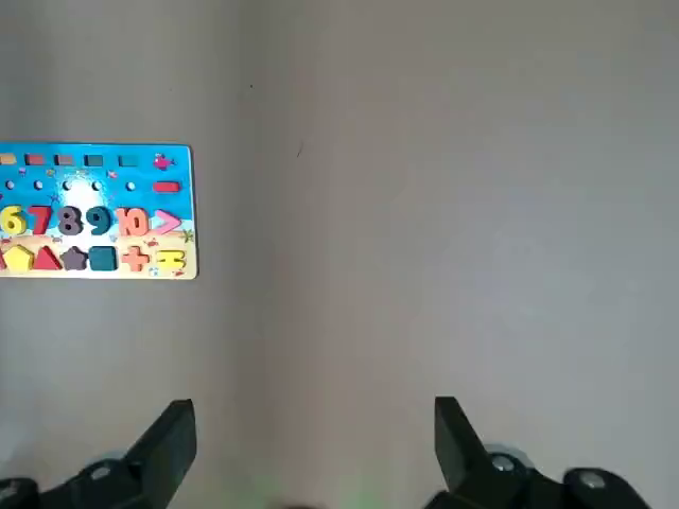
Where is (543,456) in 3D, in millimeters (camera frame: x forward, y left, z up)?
(615, -306, -302)

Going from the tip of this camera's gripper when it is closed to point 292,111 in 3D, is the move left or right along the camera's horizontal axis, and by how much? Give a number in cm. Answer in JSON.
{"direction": "left", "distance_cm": 5.3}

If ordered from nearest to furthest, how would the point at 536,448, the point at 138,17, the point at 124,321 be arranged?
the point at 138,17 → the point at 124,321 → the point at 536,448

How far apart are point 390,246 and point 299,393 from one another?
252mm

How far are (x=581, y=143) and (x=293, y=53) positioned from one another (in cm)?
38.4

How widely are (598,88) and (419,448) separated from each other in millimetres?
549

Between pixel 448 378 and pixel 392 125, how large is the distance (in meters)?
0.36

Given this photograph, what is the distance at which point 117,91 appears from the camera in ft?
1.69

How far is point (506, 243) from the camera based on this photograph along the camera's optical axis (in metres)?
0.55

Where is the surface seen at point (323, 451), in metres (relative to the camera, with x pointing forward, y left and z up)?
(0.615, 0.027, -0.293)

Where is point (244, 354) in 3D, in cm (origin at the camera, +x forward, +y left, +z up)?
(58.5, 13.7, -14.0)

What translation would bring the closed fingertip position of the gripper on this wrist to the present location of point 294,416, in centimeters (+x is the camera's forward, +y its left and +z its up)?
(44.8, 6.0, -18.1)

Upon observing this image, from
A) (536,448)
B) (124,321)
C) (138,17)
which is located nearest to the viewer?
(138,17)

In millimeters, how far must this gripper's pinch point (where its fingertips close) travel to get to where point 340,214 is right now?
408

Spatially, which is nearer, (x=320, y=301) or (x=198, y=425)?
(x=320, y=301)

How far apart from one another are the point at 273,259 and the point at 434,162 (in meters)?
0.25

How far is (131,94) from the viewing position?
51.5 cm

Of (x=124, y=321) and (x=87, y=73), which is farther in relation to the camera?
(x=124, y=321)

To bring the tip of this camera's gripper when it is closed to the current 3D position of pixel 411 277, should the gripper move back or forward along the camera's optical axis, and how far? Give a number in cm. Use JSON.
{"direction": "forward", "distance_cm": 40.7}

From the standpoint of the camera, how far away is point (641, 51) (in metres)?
0.50

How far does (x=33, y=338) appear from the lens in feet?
1.90

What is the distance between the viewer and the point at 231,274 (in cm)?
56.3

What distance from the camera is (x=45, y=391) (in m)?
0.60

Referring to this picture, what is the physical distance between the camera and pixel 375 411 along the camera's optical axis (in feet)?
1.98

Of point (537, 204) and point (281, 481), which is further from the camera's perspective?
point (281, 481)

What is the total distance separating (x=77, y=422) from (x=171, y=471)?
620 millimetres

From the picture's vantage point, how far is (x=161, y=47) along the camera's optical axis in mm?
503
